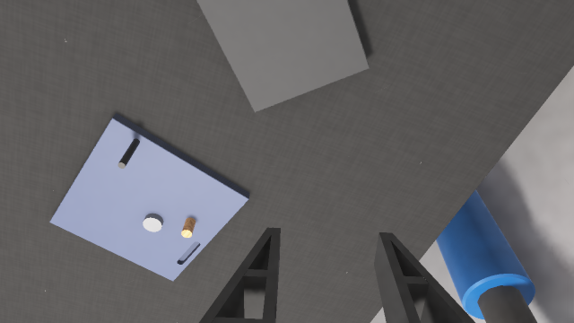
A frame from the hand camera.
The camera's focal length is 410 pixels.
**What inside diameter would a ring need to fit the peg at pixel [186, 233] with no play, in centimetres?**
1.2

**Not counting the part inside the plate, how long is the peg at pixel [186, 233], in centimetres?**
2.0

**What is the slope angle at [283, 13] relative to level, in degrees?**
0

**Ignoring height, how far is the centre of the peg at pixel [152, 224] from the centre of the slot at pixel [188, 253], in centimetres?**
6.2

